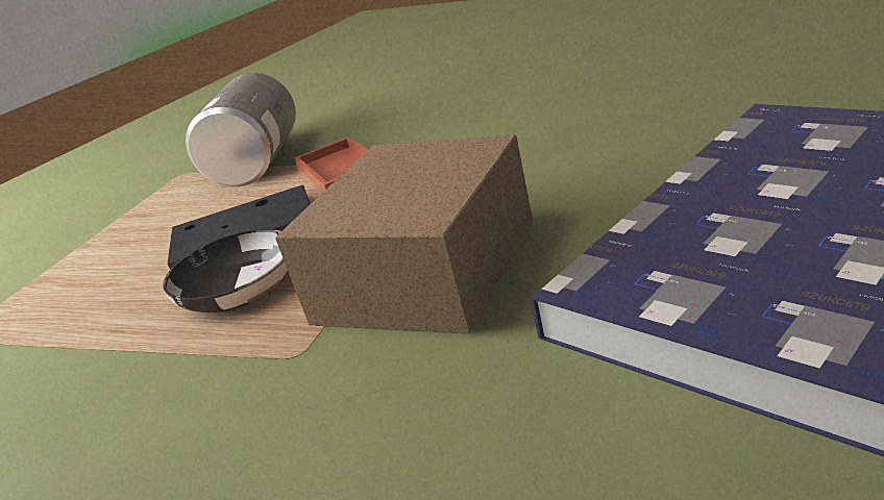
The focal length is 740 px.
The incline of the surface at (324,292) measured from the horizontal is 90°.
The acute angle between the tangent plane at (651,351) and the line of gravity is 0°.
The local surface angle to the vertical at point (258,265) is 89°.
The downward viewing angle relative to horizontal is 28°.
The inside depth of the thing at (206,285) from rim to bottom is 0.7 inches.
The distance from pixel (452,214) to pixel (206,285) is 8.3 inches.
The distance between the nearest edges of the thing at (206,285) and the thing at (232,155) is 5.4 inches.
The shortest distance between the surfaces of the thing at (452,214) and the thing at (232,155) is 6.9 inches.
